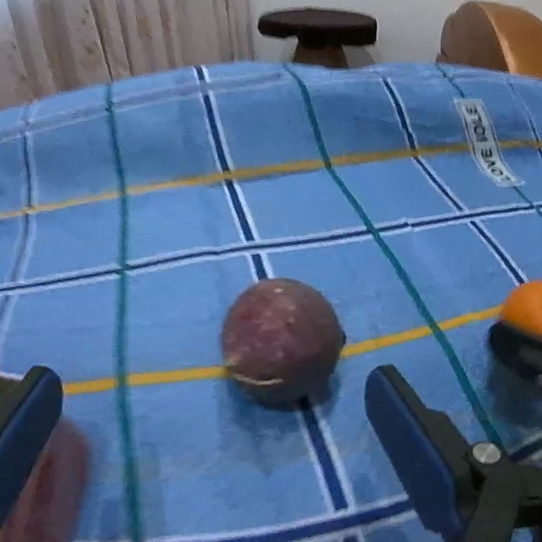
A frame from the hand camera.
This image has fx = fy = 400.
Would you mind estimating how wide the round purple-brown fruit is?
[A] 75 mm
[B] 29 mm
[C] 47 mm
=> [C]
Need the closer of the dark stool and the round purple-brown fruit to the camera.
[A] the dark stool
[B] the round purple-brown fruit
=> [B]
